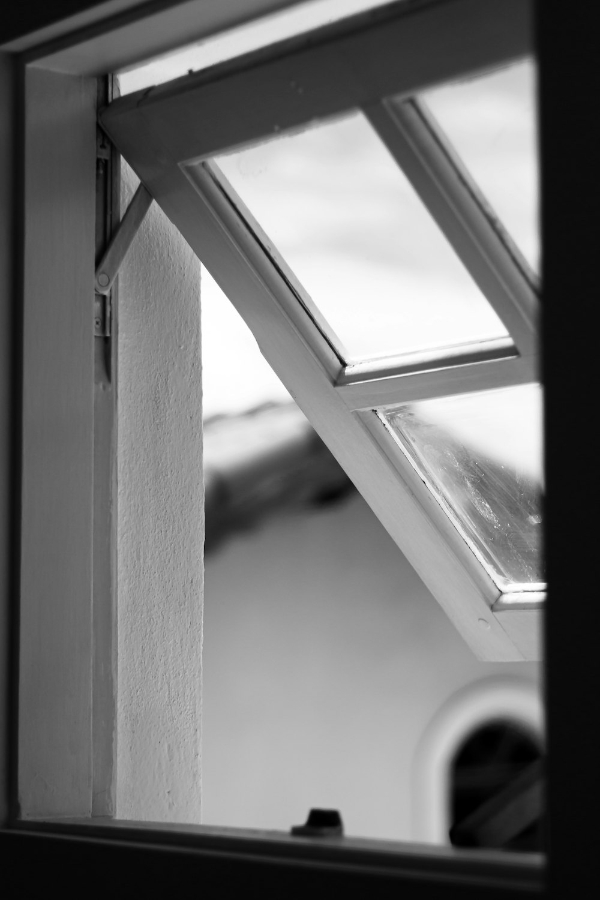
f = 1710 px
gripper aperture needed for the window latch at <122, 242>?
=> around 2cm
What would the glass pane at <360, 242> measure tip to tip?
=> around 27cm
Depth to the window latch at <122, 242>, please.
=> around 180cm
